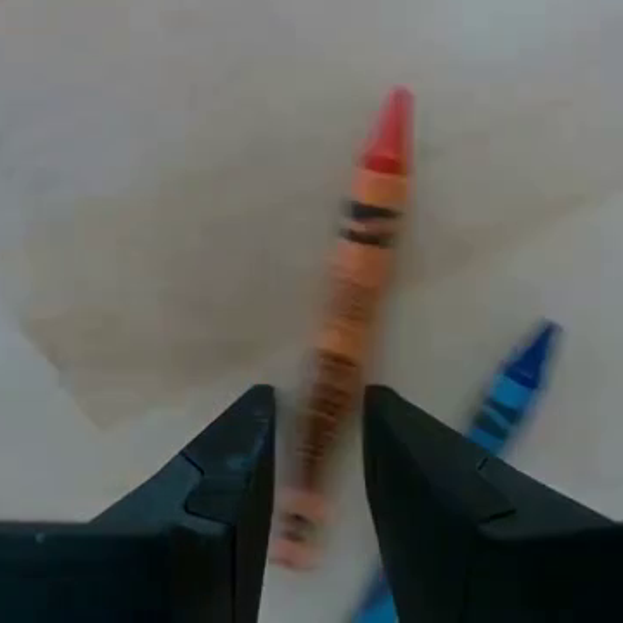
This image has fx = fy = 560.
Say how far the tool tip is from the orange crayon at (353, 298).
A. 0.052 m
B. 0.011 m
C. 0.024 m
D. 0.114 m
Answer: C
